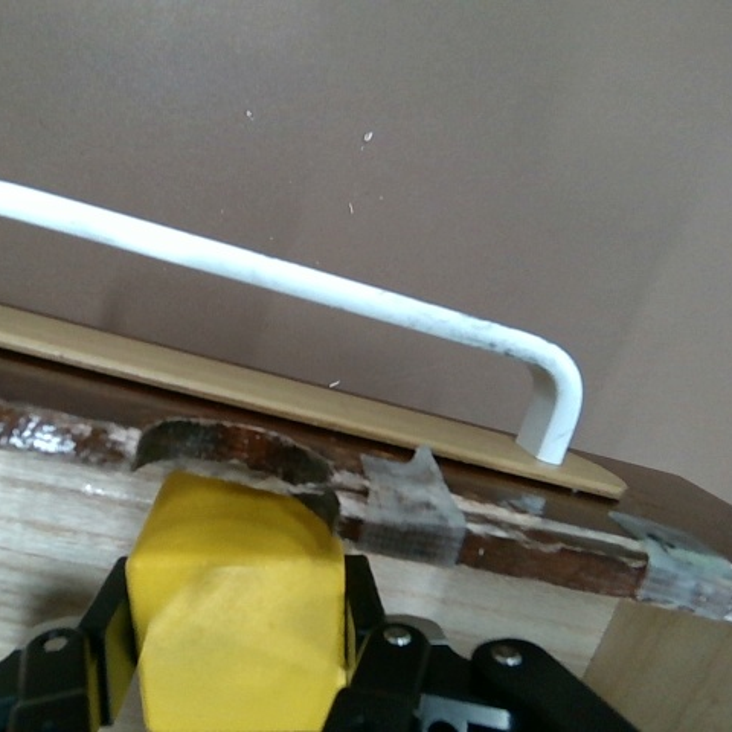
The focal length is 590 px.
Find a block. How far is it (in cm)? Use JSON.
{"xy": [237, 609], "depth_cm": 13.1}
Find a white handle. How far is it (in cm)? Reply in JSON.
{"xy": [234, 269], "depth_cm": 13.1}
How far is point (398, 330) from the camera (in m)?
0.297
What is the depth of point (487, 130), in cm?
27.2
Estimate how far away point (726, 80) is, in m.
0.274
